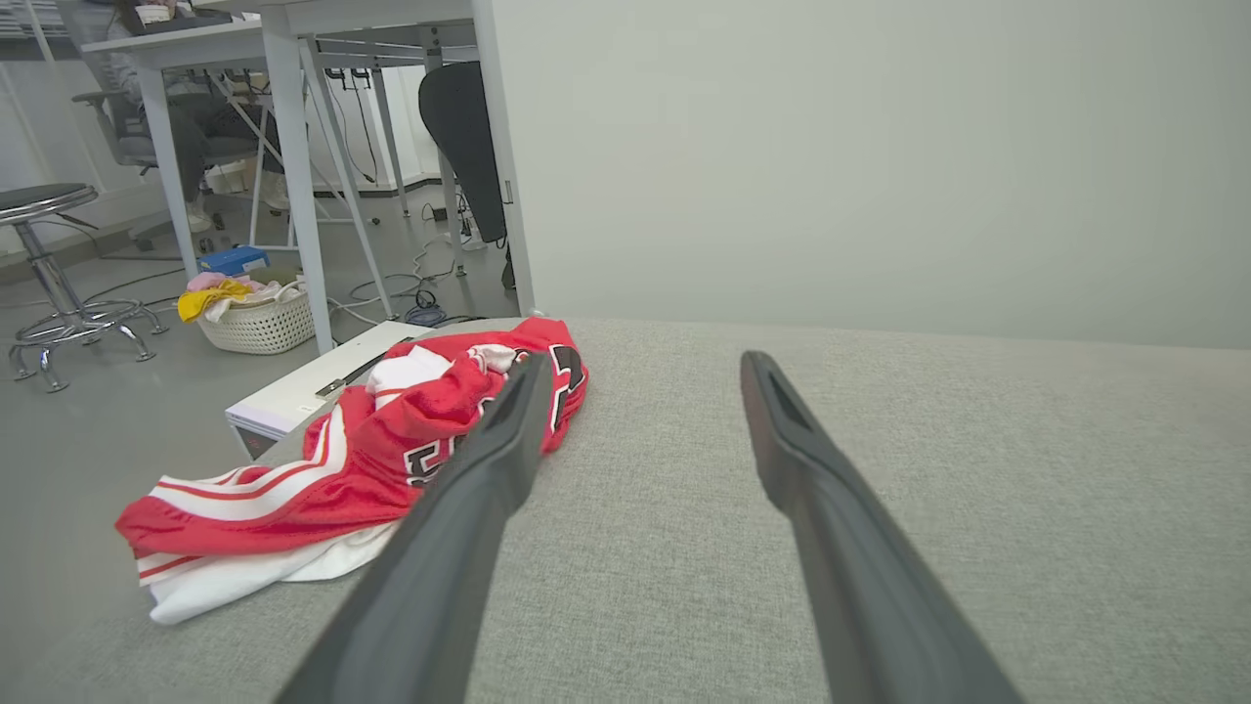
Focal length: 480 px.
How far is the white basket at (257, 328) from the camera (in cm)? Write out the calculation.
True size ≈ 13.3 cm
Edges: (252, 305), (264, 354)
Apparent size = √((264 − 252)² + (354 − 305)²) = 50 px
Depth = focal length × true size ÷ apparent size = 480 × 13.3 ÷ 50 = 127.7 cm
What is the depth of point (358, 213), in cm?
127.2
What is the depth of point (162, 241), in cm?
226.5
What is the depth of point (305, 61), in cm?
110.7
